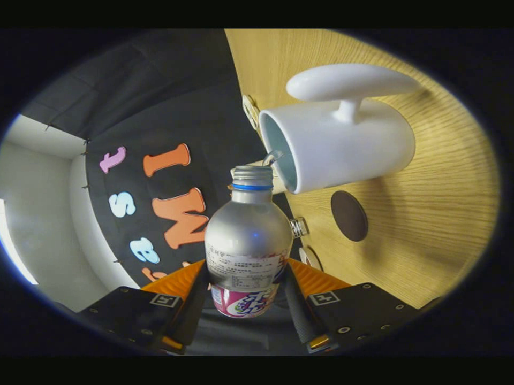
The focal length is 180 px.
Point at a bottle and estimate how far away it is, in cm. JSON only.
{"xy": [248, 237], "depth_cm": 9.9}
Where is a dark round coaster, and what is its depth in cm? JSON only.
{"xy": [345, 206], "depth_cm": 21.9}
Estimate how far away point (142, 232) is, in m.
0.916
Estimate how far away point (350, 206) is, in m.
0.204
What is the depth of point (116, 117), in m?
0.754
